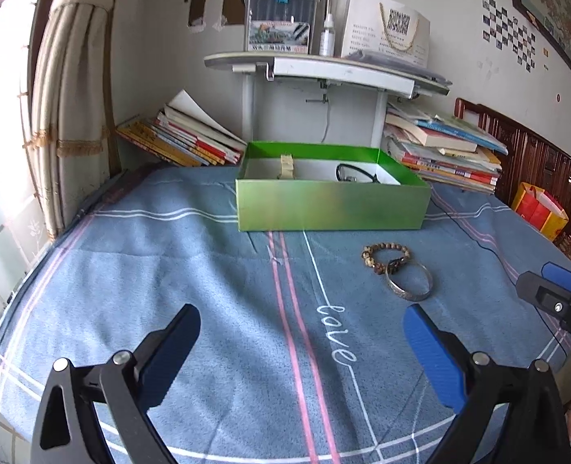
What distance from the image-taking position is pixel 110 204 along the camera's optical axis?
15.27 inches

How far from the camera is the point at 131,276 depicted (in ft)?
0.82

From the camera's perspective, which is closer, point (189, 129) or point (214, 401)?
point (214, 401)

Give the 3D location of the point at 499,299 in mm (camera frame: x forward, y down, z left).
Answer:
(225, 86, -272)

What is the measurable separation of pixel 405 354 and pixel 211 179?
44.2cm

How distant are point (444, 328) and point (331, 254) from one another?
6.27 inches

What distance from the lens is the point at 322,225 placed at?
1.101 feet

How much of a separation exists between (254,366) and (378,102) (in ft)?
2.13

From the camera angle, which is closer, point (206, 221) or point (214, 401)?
point (214, 401)

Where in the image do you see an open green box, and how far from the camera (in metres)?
[333,210], 0.323 metres

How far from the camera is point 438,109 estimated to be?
0.64 meters

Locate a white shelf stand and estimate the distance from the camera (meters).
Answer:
(325, 71), 0.334 meters

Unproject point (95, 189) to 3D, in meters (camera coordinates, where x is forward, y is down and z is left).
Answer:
(0.383, -0.083, 0.376)

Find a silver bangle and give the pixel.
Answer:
(408, 282)

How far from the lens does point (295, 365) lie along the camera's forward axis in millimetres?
178

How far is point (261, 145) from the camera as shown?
1.514 ft

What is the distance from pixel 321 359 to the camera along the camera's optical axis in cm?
18.3

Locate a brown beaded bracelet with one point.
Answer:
(385,256)

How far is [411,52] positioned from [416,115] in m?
0.20

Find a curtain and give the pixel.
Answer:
(68, 110)

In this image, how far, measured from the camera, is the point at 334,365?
0.18m

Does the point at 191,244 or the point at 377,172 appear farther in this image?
the point at 377,172
